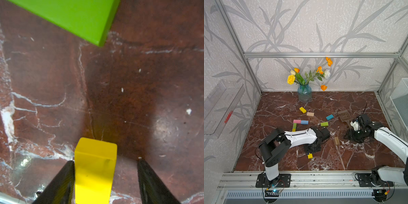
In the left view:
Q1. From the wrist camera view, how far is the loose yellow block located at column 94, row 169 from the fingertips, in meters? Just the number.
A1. 0.016

